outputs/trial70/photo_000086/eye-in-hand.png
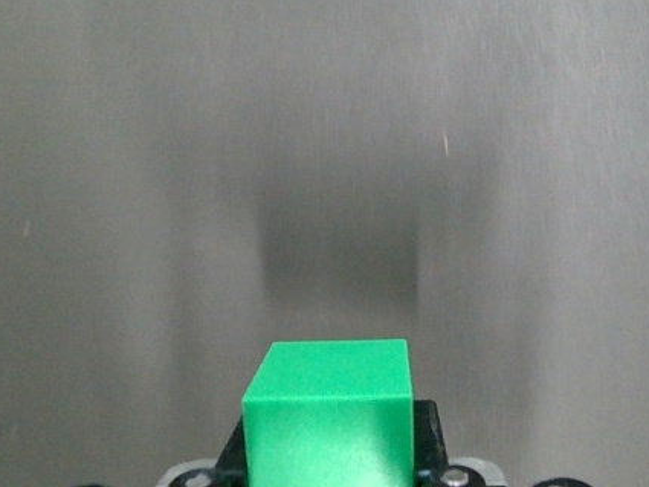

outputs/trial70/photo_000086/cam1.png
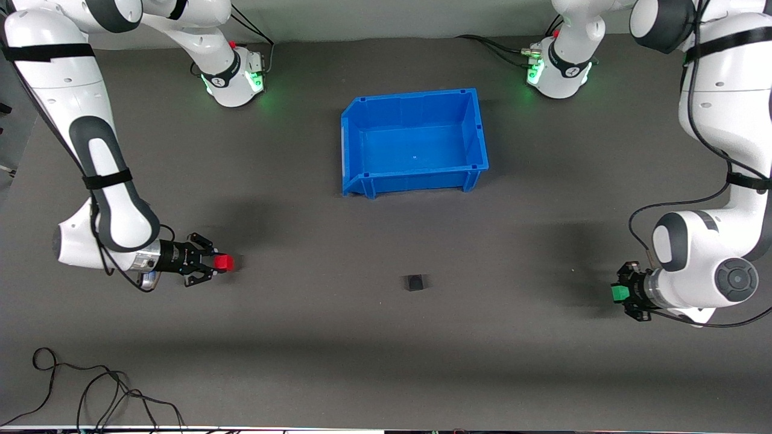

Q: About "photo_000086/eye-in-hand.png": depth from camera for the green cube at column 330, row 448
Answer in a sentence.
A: The depth is 13 cm.
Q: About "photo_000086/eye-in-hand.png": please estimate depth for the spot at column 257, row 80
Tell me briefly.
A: About 19 cm from the camera.
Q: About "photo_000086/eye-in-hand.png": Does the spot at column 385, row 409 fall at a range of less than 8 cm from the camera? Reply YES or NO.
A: NO
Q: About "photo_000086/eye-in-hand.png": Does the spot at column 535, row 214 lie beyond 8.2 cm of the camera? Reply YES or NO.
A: YES
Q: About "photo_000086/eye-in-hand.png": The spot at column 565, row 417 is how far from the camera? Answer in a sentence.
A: That's 19 cm.
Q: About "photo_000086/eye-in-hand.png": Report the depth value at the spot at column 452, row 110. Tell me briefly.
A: Around 18 cm.
